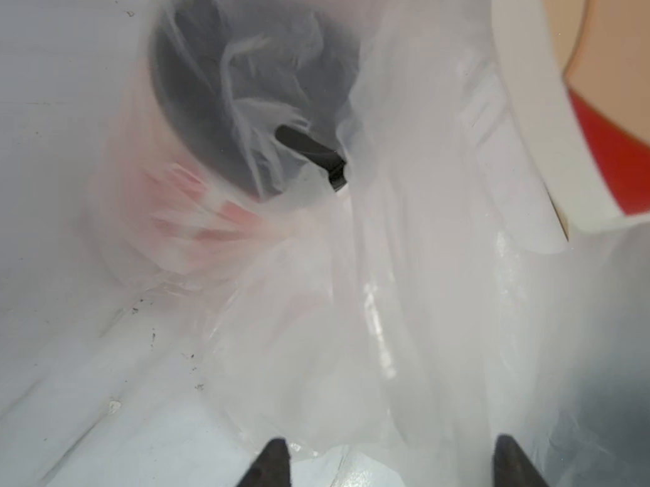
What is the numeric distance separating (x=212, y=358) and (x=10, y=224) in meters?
0.132

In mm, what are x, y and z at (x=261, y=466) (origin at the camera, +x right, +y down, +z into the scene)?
(-12, 41, 89)

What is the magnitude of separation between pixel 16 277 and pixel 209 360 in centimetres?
11.1

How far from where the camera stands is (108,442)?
0.854 ft

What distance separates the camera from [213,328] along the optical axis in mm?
300

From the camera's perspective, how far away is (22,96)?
286 mm

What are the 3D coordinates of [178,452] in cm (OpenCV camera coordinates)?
(-8.3, 11.5, 27.4)

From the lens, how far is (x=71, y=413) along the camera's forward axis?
256 mm

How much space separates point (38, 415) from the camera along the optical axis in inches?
9.84

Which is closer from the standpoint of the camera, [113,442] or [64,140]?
[113,442]

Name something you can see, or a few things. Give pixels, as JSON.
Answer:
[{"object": "black lid", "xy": [247, 85]}]

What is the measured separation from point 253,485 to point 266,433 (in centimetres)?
22.9

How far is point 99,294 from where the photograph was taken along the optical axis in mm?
277

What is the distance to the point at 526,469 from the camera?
0.258 feet

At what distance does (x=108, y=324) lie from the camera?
27.5 centimetres

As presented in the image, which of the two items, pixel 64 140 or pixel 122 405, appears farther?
pixel 64 140

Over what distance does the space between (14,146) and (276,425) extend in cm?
22.5
